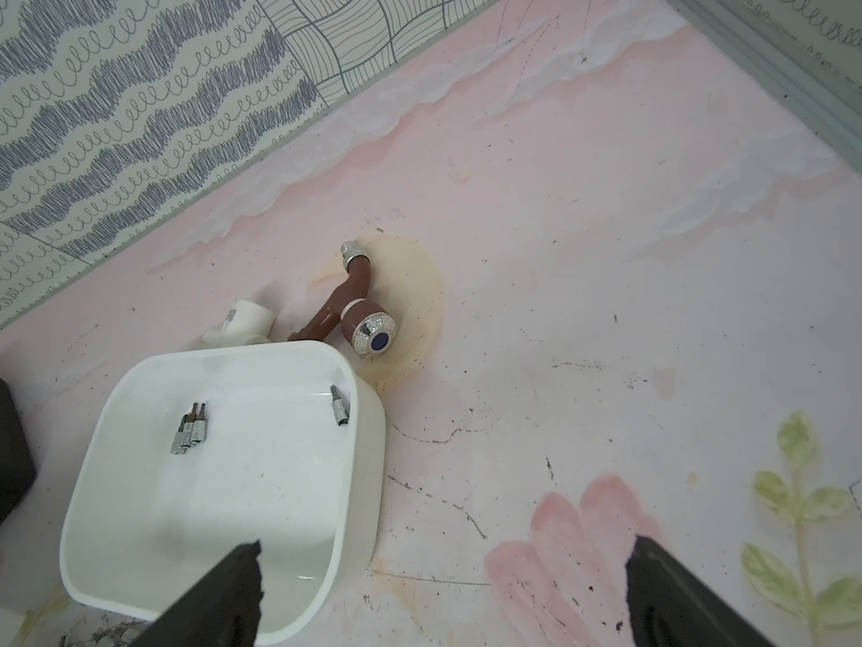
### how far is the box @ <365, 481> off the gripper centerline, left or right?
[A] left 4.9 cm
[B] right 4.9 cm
[A]

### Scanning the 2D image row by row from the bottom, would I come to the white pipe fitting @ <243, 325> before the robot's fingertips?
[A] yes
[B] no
[B]

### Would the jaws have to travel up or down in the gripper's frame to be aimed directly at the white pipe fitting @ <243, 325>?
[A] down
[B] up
[A]

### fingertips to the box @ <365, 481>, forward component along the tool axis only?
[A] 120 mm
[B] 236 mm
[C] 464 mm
[A]

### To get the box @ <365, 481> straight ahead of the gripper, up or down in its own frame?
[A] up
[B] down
[B]

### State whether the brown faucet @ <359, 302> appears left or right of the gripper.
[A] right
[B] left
[B]

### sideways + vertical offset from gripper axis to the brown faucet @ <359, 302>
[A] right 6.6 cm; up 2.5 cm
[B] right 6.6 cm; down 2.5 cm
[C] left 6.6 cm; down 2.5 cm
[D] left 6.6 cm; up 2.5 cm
[C]

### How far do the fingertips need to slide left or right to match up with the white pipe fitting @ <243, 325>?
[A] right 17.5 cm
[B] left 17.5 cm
[B]

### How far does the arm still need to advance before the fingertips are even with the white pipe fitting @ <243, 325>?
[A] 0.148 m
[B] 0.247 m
[B]

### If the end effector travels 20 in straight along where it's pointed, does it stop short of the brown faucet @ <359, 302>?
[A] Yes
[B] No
[B]

